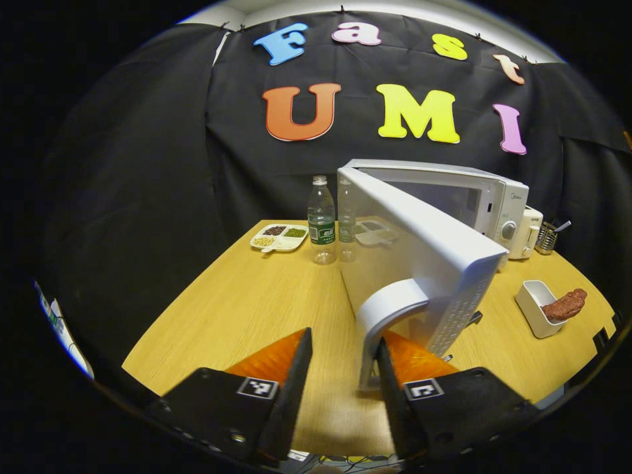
The microwave oven at (455, 197) has a depth from the camera of 0.396 m.
The light wooden table at (245, 310) has a depth from the camera of 0.343 m.
The surface at (373, 289) has a depth from the camera of 0.203 m.
The surface at (342, 146) has a depth from the camera of 0.692 m.
